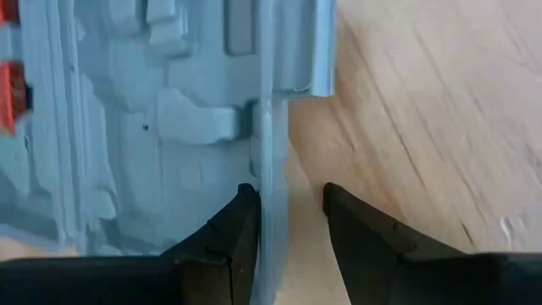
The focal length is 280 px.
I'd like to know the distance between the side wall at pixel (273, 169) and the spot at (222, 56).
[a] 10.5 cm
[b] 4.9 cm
[b]
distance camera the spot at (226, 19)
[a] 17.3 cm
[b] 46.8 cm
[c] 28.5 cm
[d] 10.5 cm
[d]
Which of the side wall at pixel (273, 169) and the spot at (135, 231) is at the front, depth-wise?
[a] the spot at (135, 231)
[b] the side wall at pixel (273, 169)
[b]
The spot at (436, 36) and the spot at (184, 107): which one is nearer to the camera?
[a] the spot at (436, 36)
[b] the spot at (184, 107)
[a]
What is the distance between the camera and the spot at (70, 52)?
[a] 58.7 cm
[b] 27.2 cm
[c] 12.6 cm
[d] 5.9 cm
[c]
